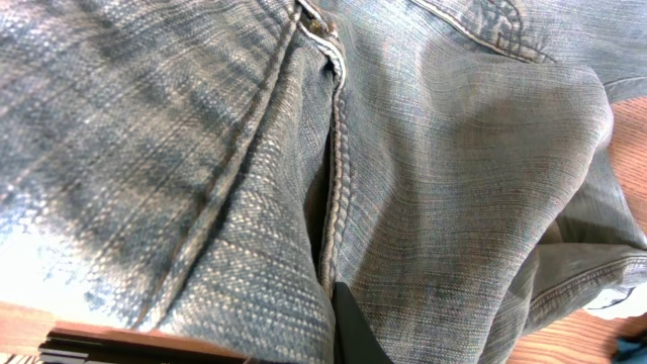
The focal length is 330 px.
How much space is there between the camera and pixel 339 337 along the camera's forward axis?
0.213 feet

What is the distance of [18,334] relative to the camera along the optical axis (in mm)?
355

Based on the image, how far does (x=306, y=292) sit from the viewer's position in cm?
7.2
